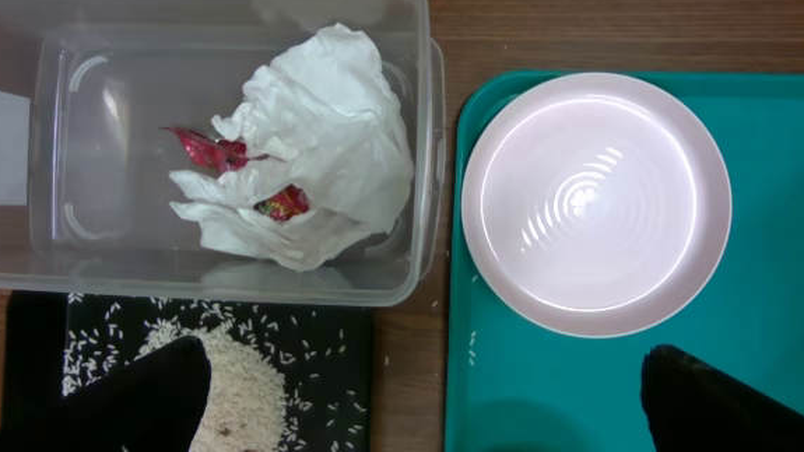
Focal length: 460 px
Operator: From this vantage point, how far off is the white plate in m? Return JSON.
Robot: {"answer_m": 0.332}
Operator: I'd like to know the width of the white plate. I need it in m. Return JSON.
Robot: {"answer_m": 0.184}
